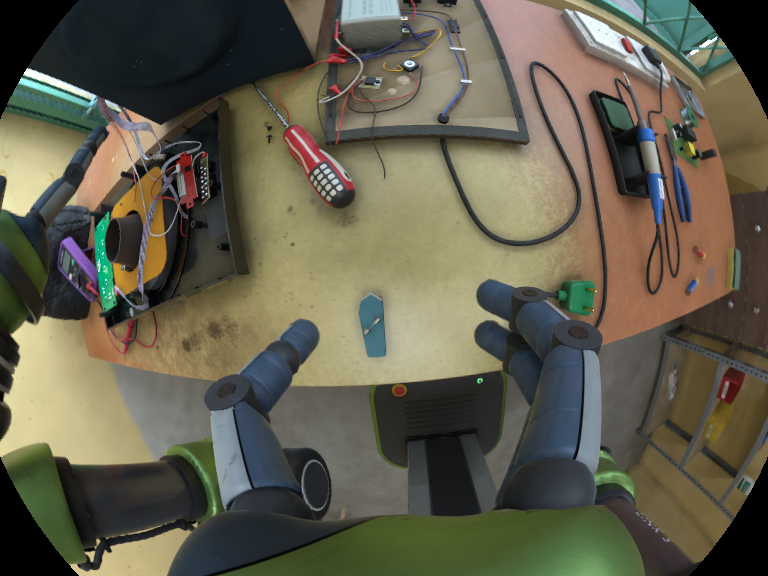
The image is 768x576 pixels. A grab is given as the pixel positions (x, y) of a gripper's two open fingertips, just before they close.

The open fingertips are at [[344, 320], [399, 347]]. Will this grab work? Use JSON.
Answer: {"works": true}

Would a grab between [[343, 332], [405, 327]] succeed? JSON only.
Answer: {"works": true}

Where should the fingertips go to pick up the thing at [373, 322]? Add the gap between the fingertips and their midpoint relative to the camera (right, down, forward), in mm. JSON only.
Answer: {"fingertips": [[344, 329], [404, 311]], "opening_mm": 60, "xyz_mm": [-10, 31, 238]}

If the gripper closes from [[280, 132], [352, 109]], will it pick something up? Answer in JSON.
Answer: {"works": false, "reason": "slips"}

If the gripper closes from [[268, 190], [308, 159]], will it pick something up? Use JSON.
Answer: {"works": false, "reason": "finger_hits_object"}

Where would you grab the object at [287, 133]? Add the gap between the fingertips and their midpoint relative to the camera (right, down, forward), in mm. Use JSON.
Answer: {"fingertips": [[299, 184], [341, 151]], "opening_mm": 51, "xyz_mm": [-62, -116, 221]}

